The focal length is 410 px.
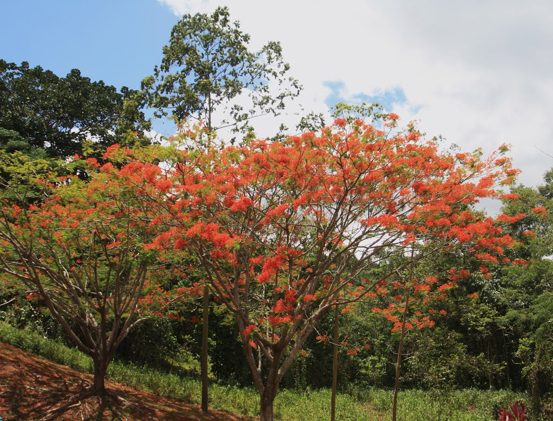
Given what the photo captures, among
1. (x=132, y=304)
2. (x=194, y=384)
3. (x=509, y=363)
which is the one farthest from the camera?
(x=509, y=363)

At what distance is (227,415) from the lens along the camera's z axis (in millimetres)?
9352

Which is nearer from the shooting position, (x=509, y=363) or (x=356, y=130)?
(x=356, y=130)

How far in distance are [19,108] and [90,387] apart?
51.4 feet

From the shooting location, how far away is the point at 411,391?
14.2m

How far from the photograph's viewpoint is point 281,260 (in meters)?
7.00

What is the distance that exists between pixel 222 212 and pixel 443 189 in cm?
394

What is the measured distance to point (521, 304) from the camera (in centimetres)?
1424

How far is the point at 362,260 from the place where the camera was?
7543 mm

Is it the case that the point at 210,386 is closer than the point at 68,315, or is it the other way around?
the point at 68,315

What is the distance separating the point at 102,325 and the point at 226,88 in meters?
9.41

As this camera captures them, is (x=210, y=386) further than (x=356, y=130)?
Yes

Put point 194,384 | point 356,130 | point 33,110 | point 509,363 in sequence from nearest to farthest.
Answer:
1. point 356,130
2. point 194,384
3. point 509,363
4. point 33,110

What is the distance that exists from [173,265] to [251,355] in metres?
3.19

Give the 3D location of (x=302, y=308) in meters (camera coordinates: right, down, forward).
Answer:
(0.46, 1.76, 7.36)

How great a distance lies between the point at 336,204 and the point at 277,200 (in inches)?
46.3

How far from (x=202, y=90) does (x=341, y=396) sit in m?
11.0

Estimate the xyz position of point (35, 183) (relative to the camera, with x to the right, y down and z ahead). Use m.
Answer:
(-4.69, -0.53, 7.93)

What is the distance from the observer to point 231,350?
43.5 feet

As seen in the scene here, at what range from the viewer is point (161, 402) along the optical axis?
9016 mm

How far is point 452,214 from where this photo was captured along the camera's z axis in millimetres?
7504

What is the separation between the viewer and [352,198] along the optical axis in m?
7.42

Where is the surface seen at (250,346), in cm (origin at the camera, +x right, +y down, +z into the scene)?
(-49, 252, 758)
